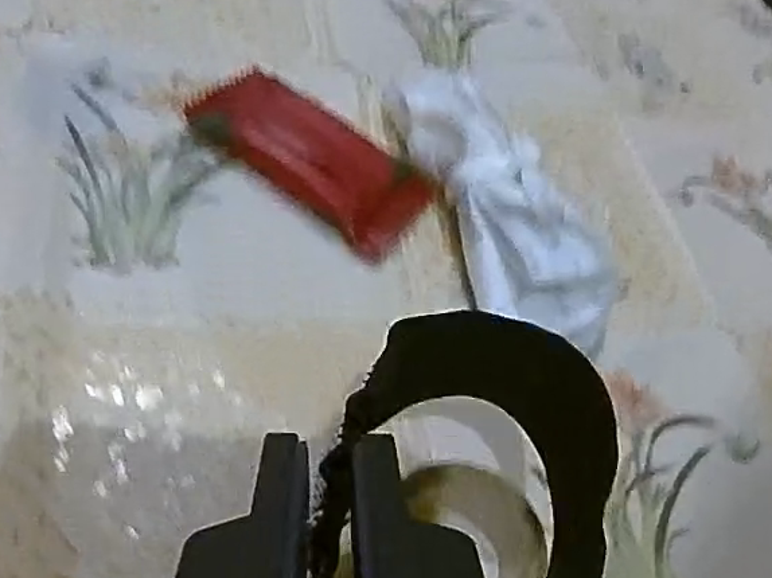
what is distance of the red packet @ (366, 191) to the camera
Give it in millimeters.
230 millimeters
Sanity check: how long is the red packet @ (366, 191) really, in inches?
2.7 inches
